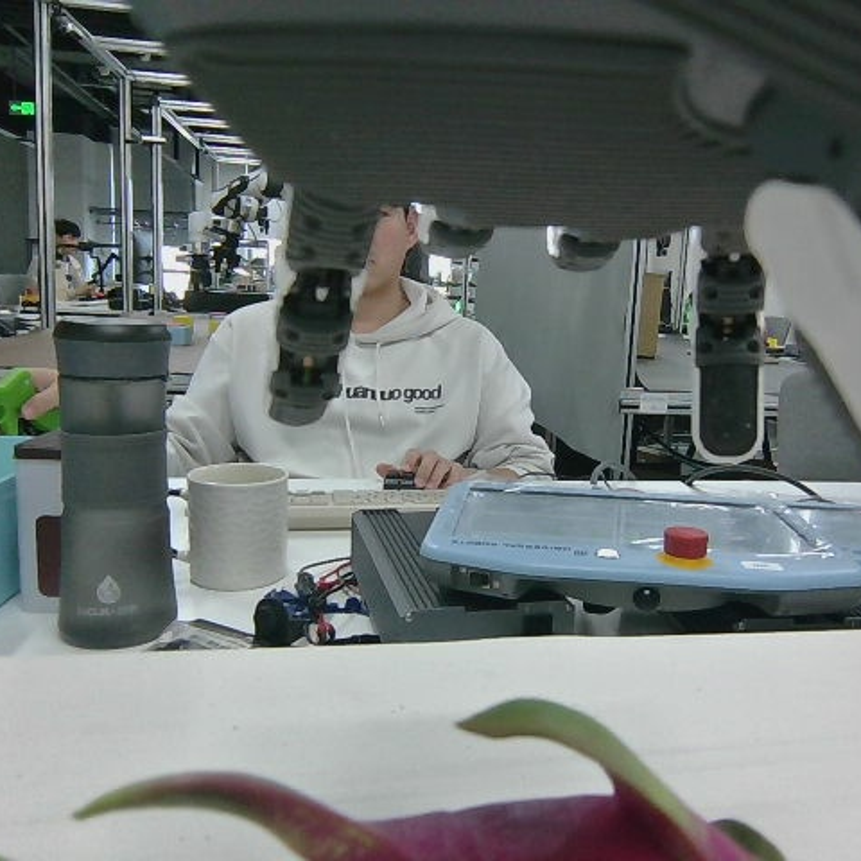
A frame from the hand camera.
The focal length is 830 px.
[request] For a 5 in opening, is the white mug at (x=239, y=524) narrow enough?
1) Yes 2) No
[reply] 1)
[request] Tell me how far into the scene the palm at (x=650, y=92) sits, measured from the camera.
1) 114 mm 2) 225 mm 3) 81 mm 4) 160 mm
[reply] 3)
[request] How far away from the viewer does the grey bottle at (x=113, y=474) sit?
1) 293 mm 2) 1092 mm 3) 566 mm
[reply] 3)
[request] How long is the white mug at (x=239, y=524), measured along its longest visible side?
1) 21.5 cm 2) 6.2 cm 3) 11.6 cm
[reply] 3)
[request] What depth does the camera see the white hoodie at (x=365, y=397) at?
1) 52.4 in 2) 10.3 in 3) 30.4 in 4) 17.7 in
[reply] 1)
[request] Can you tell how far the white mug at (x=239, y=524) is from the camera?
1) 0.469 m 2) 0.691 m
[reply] 2)
